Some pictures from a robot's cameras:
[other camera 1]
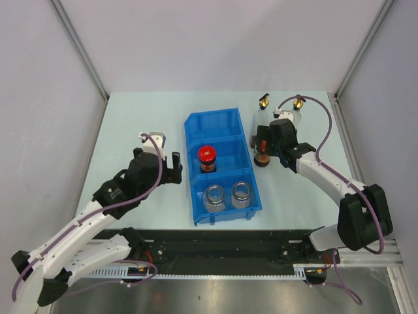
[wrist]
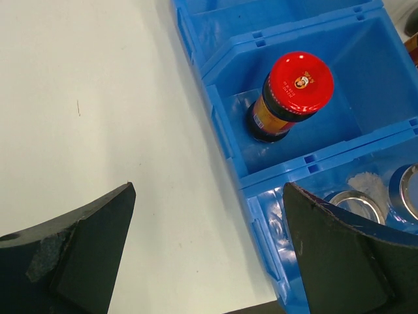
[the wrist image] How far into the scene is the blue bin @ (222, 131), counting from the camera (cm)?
33.1 cm
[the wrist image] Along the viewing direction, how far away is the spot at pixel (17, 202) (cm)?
33.3 cm
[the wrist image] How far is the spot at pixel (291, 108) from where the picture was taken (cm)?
24.9 cm
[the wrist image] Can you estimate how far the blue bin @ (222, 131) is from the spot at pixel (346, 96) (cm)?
22.3 cm
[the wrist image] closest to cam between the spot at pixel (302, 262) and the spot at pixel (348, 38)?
the spot at pixel (302, 262)
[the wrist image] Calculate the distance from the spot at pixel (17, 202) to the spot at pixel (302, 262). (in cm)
36.9 cm
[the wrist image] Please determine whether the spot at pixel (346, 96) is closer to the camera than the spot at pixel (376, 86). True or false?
false
